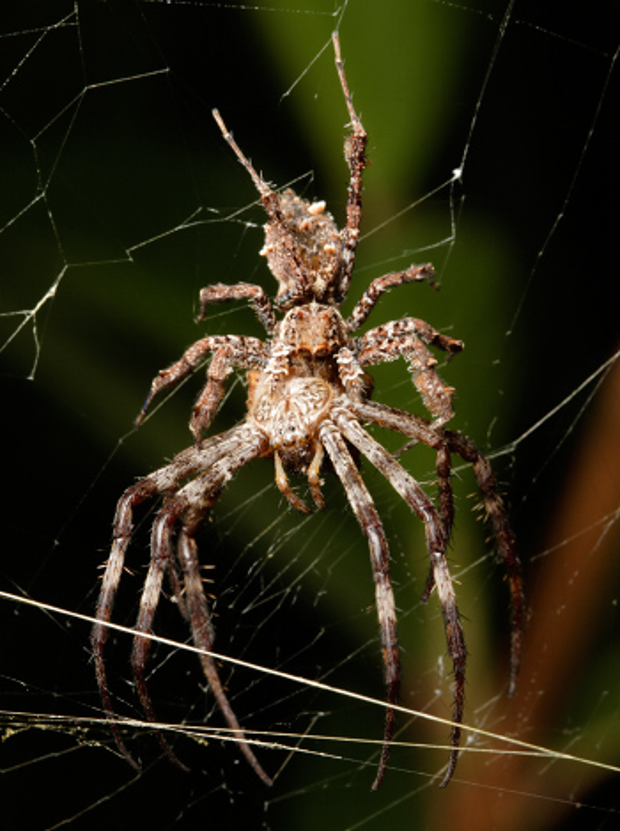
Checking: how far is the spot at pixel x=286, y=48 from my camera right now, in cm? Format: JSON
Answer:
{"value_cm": 7.4}
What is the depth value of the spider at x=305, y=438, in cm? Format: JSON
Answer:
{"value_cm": 7.1}
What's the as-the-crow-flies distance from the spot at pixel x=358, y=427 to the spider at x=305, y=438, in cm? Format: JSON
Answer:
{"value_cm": 0.3}
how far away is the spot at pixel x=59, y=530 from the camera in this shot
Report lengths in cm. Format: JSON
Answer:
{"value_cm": 8.2}
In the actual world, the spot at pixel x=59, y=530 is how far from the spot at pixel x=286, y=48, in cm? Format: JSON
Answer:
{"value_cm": 3.5}
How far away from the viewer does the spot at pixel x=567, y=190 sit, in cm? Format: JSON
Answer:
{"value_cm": 8.8}
